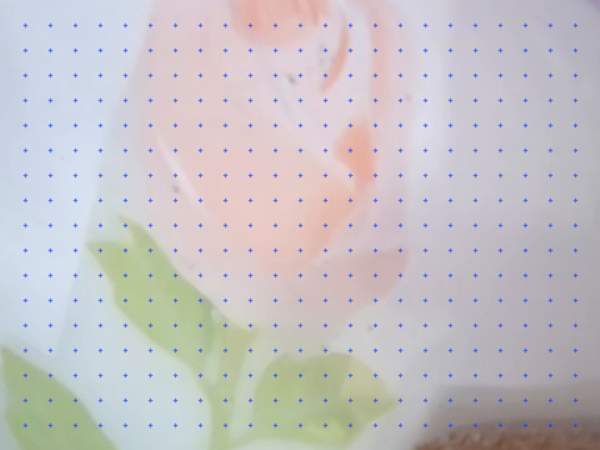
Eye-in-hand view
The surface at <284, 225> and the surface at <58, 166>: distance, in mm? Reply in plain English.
I get 39 millimetres.
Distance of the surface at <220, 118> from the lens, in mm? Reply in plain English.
Its depth is about 87 millimetres.
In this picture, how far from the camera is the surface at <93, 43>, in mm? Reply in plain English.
Somewhere near 93 millimetres.
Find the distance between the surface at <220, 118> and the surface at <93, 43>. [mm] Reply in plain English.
Roughly 20 millimetres.
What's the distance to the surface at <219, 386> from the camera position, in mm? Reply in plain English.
Approximately 103 millimetres.
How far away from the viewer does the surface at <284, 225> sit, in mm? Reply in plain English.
Close to 87 millimetres.
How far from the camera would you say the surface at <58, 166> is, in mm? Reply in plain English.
It's roughly 104 millimetres from the lens.
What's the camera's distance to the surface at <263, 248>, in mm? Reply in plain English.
Close to 90 millimetres.
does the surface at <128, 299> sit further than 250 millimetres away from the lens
no
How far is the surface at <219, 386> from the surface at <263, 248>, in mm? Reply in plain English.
About 28 millimetres, straight-line.
